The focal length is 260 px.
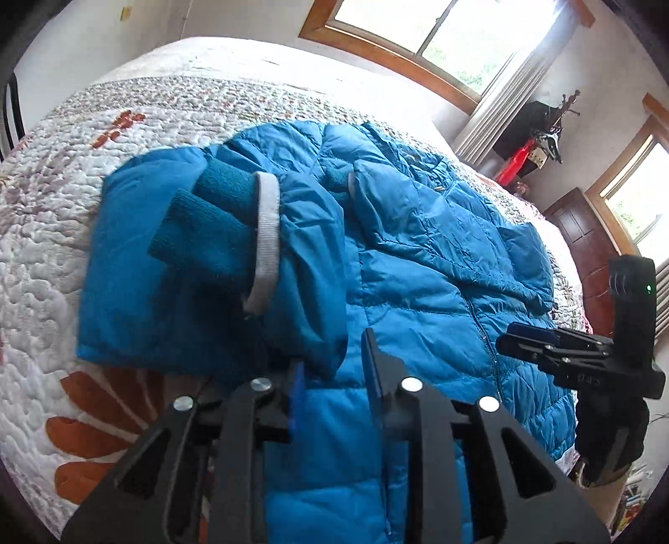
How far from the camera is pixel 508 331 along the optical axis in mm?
211

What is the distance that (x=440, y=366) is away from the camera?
171 millimetres

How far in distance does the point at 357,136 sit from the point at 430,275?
0.218m

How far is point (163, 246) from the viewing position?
0.085 meters

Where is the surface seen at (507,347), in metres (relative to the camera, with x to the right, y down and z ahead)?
(0.143, 0.060, 0.172)

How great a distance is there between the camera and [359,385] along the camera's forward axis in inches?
5.75

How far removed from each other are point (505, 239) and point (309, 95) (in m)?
0.458

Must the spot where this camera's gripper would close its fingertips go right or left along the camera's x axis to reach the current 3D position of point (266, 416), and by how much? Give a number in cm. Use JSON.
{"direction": "left", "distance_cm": 2.1}

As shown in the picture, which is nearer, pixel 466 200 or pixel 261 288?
pixel 261 288

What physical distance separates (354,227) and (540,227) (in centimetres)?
221.1

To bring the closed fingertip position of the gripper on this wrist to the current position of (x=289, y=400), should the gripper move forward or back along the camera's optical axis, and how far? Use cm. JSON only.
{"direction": "back", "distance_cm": 5.6}

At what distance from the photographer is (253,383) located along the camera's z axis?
78 mm

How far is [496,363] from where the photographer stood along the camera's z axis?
0.194m

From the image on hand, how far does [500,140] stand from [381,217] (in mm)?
2257

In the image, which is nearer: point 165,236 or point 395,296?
point 165,236

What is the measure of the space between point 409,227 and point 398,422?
0.213 m

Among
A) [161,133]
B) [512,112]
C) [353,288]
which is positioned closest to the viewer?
[353,288]

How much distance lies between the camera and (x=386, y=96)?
2.149 ft

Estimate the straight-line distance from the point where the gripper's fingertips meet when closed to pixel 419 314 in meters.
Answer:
0.098

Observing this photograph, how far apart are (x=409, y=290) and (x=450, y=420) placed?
0.152 m

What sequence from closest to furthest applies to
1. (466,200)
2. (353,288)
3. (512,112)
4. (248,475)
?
(248,475) → (353,288) → (466,200) → (512,112)

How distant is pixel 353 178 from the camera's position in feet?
0.778

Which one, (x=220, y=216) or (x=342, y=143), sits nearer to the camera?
(x=220, y=216)

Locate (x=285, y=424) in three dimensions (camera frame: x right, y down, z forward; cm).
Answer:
(-1.5, 4.4, 6.6)

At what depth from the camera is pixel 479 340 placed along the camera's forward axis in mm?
201

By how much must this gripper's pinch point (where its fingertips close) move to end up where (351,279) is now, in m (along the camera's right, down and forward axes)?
(0.012, -0.032, 0.063)

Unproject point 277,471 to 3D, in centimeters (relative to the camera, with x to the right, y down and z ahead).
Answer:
(-3.1, 10.4, 10.3)
